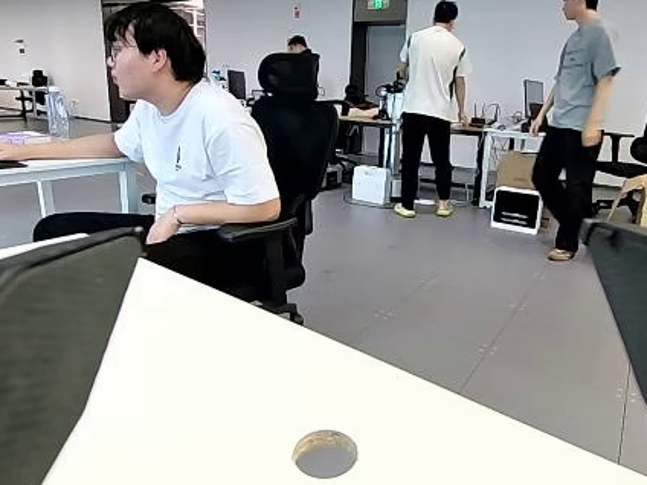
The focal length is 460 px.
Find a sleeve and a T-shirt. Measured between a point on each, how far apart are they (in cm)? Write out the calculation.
Sleeve: at (237, 148), depth ≈ 110.2 cm
T-shirt: at (203, 151), depth ≈ 111.7 cm
Offset across the image ≈ 8.5 cm
Depth offset = 111.7 - 110.2 = 1.5 cm
Total distance = √(offset across the image² + depth offset²) = √(8.5² + 1.5²) = 8.6 cm
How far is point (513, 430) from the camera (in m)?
0.387
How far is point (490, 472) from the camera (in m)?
0.347
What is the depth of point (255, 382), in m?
0.439
